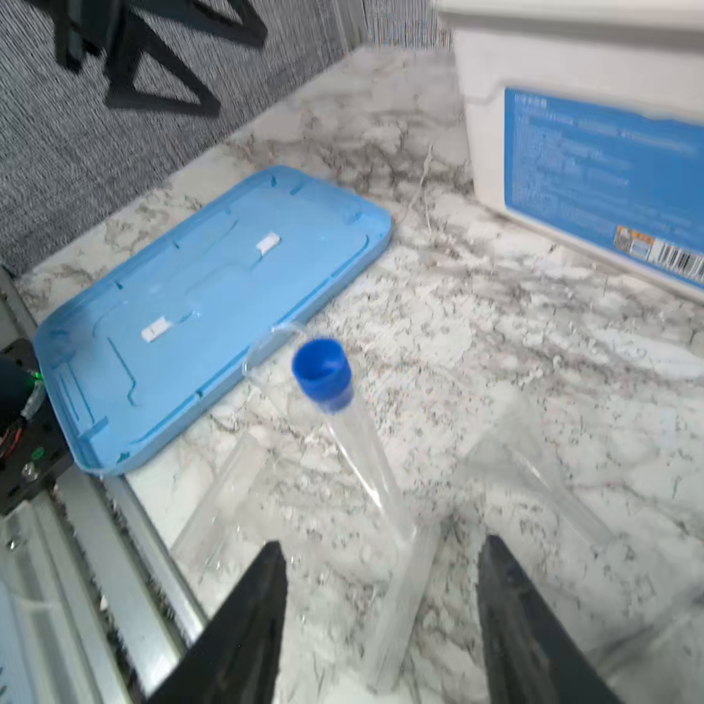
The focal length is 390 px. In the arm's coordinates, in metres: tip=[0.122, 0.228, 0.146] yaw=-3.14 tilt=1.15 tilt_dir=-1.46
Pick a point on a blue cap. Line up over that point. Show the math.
Blue cap: at (322, 370)
Going straight down, the gripper lands at: (435, 621)
Error right in the image: about -0.009 m
Error up in the image: about 0.042 m
Image right, in the arm's axes = (cos(yaw), sin(yaw)) = (cos(-3.14), sin(-3.14)) = (-1.000, -0.002)
Image up, in the arm's axes = (-sin(yaw), cos(yaw)) = (0.002, -1.000)
Move = error right * image right + error up * image up = -0.009 * (-1.000, -0.002) + 0.042 * (0.002, -1.000) = (0.009, -0.042) m
Target = tip + move = (0.122, 0.228) + (0.009, -0.042) = (0.131, 0.186) m
Length of the move = sqrt(0.009^2 + (-0.042)^2) = 0.043 m
Already lined up (within 0.02 m)? 0.043 >= 0.02, so no
